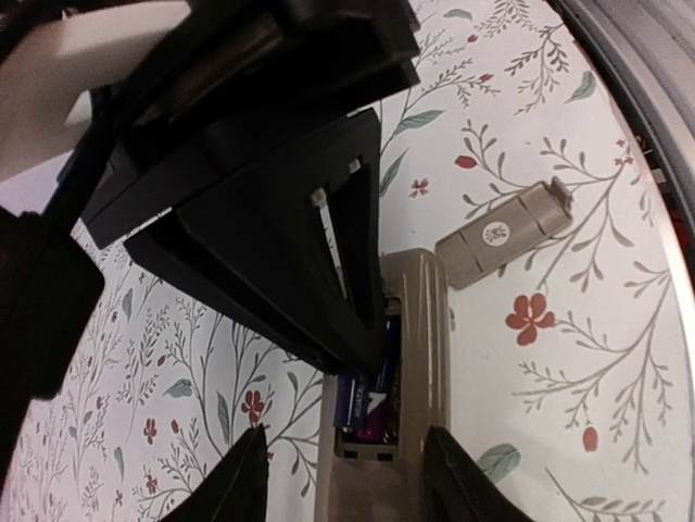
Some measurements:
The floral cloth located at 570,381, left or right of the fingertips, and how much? 7.6 cm right.
